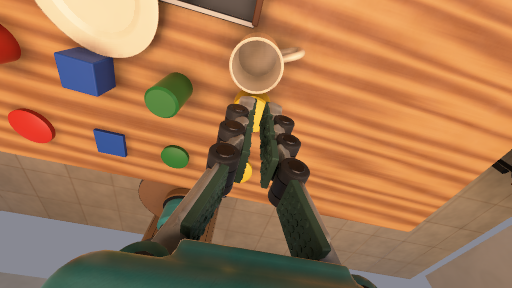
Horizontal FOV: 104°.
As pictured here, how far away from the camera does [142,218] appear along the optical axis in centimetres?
225.8

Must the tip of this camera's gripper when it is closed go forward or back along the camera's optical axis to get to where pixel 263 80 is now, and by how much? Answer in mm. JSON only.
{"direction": "forward", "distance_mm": 203}

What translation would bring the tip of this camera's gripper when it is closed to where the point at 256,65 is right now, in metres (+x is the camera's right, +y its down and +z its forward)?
(0.000, -0.126, 0.216)

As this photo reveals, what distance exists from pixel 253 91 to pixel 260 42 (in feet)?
0.312

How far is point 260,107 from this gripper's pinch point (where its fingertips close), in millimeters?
223

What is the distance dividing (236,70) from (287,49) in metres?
0.091

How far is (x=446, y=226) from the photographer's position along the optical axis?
7.051 feet

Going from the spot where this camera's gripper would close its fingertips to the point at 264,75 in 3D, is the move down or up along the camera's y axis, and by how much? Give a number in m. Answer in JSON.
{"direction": "up", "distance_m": 0.111}

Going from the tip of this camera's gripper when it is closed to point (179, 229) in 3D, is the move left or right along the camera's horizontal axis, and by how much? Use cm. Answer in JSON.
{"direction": "left", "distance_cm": 2.5}

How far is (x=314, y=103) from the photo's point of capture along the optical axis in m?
0.409

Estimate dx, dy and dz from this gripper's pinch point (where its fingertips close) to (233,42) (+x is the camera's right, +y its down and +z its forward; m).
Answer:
(-0.040, -0.160, 0.201)

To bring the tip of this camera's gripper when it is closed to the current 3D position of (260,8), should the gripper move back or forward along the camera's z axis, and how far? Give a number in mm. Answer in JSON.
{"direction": "forward", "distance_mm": 154}

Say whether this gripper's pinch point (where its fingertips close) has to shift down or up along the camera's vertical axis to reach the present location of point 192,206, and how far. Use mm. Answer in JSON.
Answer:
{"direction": "down", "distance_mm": 36}

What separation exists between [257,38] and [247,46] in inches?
3.17

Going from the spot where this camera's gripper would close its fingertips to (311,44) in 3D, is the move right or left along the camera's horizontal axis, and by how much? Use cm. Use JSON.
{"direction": "right", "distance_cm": 9.4}

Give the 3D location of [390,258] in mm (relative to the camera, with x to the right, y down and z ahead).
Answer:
(1706, 1452, 2560)

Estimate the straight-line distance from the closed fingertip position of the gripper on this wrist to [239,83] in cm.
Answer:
18.3

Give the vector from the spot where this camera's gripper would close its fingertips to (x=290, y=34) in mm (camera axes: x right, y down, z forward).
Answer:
(57, -169, 191)

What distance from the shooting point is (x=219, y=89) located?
399 mm

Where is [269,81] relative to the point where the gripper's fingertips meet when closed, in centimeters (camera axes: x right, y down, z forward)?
(2.1, -8.8, 18.4)
